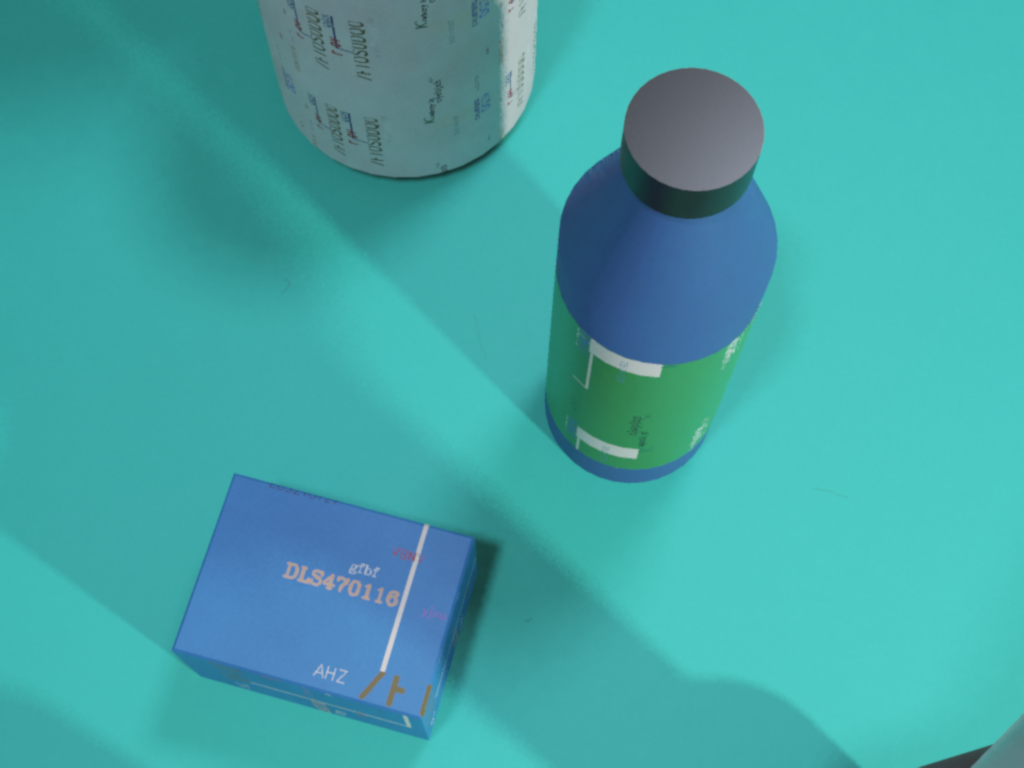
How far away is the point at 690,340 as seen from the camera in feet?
1.184

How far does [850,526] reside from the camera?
468 millimetres

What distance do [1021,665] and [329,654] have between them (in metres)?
0.209

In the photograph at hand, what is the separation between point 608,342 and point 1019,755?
0.178 metres

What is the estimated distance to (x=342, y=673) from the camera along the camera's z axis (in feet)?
1.332

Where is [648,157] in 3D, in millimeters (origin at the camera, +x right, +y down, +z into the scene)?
(29, -48, 316)

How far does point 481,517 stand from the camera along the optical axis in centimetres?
46.8

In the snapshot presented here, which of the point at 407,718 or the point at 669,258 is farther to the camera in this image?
the point at 407,718

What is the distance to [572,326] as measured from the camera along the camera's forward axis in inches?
15.11

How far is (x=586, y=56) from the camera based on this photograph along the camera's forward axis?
0.526 metres

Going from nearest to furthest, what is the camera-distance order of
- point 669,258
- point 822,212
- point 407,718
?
point 669,258 → point 407,718 → point 822,212

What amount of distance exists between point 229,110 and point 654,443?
0.646 ft

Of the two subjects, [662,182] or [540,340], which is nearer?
[662,182]

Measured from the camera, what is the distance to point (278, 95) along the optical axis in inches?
20.47

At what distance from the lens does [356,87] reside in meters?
0.452

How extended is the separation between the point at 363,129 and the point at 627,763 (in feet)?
0.695

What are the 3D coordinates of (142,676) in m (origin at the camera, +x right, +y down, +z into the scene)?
(-0.111, 0.088, 0.450)
